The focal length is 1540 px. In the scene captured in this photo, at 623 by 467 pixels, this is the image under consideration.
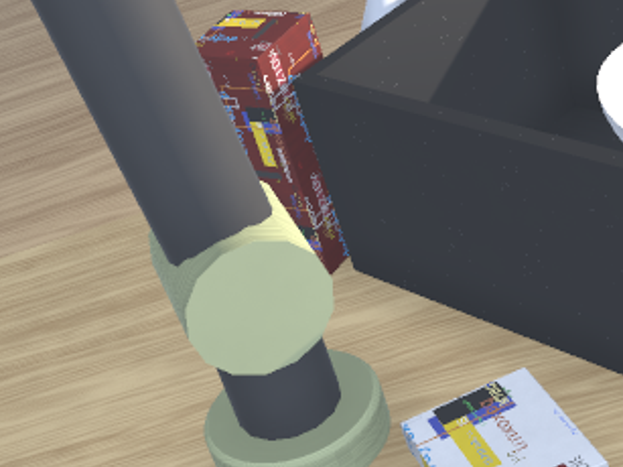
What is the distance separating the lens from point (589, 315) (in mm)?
1003

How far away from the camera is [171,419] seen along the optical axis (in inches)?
43.62

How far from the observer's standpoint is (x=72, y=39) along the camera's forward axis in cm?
84.2

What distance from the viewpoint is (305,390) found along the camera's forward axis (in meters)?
0.983

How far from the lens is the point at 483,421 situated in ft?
3.212

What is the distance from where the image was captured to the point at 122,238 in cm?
134.3

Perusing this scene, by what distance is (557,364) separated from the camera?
1.040 meters
